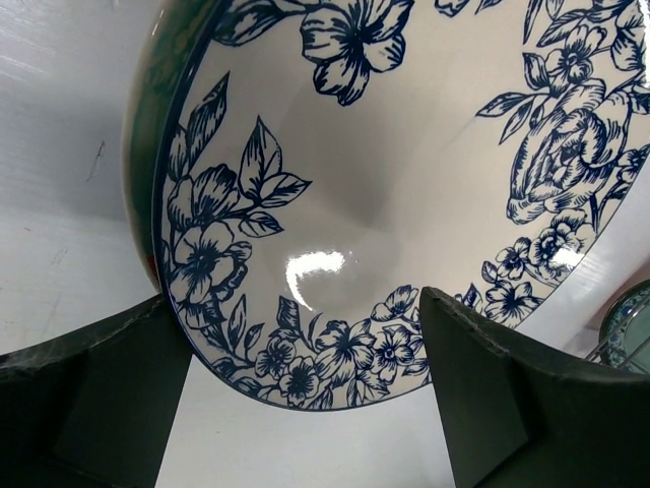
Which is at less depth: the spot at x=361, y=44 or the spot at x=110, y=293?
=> Should be the spot at x=361, y=44.
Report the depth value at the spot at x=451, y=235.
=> Looks like 18.9cm.
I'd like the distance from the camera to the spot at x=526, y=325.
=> It's roughly 34.8cm from the lens.
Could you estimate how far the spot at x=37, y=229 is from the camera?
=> It's roughly 13.8cm from the lens.
